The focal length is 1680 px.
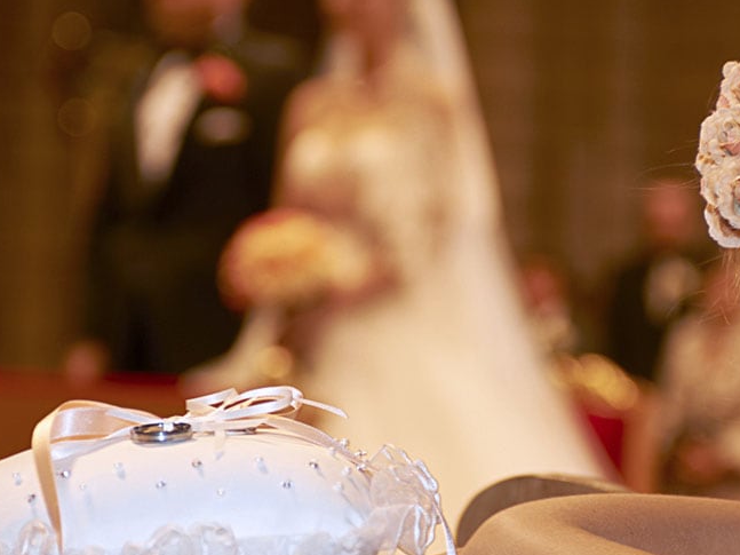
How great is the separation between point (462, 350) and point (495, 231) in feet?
1.69

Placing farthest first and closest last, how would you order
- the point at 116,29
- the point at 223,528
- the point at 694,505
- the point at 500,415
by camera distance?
1. the point at 116,29
2. the point at 500,415
3. the point at 694,505
4. the point at 223,528

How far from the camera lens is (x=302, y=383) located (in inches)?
250

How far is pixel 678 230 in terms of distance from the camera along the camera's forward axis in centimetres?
992

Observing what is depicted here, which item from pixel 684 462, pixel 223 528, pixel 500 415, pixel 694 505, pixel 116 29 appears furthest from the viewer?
pixel 116 29

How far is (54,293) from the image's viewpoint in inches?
416

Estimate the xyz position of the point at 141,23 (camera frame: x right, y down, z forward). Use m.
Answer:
(-1.38, -1.53, 10.43)

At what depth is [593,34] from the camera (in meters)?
10.9

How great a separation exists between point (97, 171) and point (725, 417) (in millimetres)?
3797

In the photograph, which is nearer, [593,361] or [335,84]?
[335,84]

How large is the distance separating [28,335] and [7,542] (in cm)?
952

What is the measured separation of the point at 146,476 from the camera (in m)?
1.28

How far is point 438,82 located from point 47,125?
4.83m

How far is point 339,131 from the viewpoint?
638cm

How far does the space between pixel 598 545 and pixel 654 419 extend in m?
6.33

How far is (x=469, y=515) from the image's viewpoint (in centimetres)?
196

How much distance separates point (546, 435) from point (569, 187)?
5.06m

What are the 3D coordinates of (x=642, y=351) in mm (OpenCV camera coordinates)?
(1587, 432, 9744)

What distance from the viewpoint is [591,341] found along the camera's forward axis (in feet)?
33.8

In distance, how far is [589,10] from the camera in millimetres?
10928

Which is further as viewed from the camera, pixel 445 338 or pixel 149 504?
pixel 445 338

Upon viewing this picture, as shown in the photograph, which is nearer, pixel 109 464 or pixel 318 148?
pixel 109 464

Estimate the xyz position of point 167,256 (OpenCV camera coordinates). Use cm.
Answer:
(-81, -8, 688)
